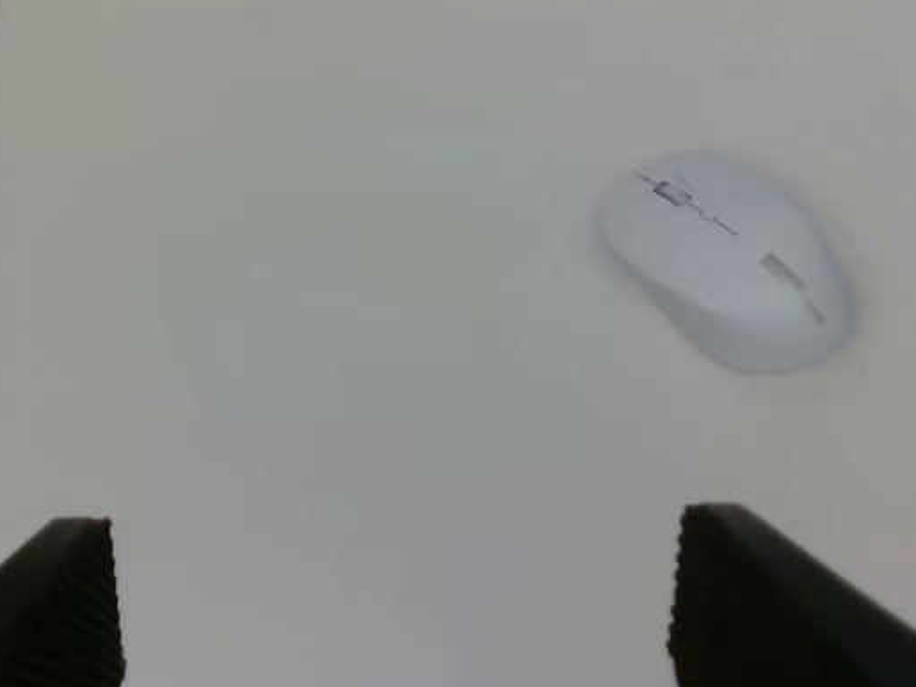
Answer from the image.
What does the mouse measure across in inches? 2.5
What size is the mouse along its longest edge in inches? 4.0
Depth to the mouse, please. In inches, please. 15.6
